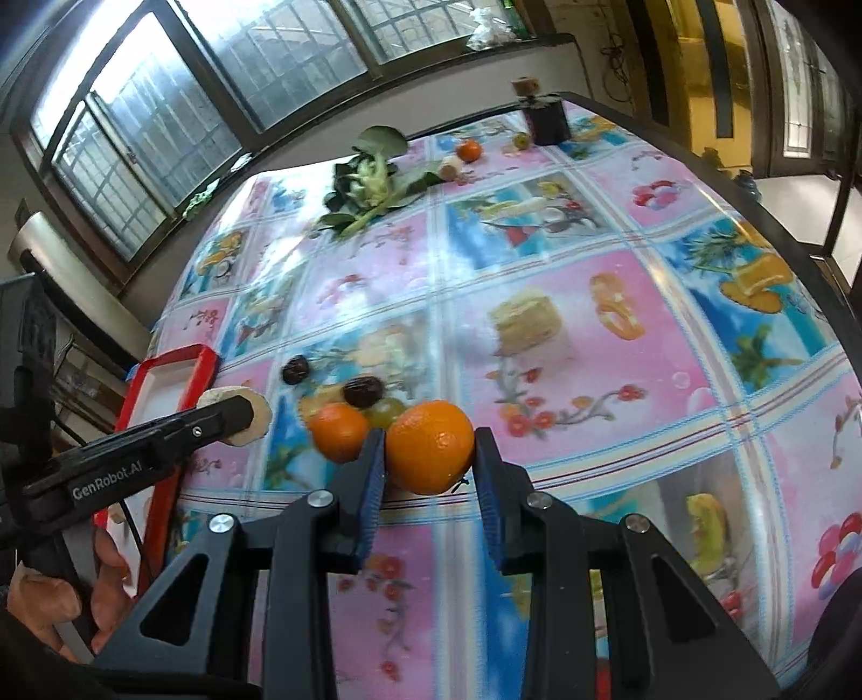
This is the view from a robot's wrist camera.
measured depth of the red-rimmed tray: 28.5 centimeters
the orange aperture needed: 3.0 centimeters
the fruit-print tablecloth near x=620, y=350 compared to the orange, nearer: the orange
